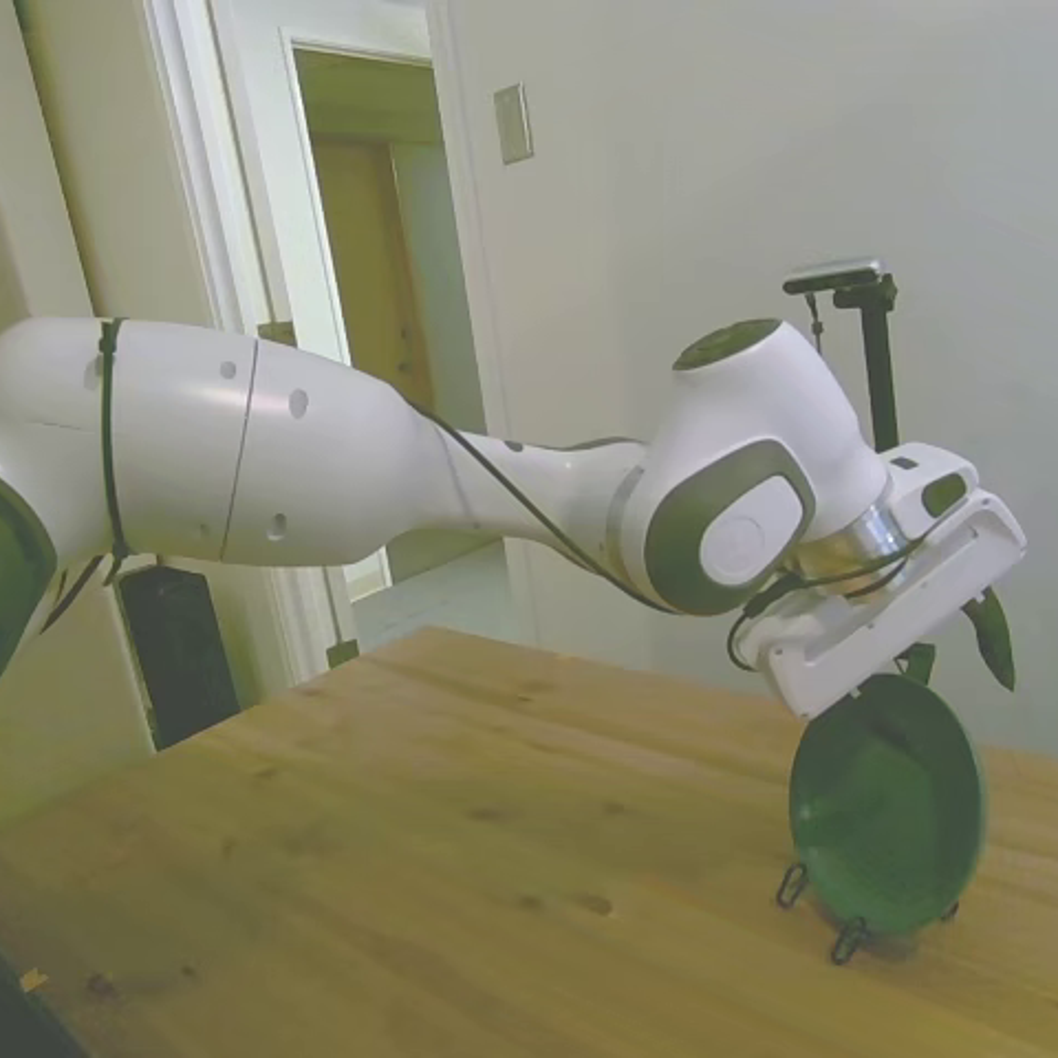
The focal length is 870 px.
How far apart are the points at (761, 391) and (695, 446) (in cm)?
4.8
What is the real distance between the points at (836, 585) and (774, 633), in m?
0.051
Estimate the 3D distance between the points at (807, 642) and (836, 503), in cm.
10.6
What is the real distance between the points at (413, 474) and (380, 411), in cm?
4.6
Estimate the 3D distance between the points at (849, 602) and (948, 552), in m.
0.076
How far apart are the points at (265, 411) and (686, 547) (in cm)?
22.7
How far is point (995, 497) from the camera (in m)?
0.556
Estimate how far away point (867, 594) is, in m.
0.556
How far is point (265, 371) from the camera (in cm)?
39.0
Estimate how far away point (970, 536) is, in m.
0.572
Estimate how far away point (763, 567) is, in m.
0.484
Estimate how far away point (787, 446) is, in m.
0.495
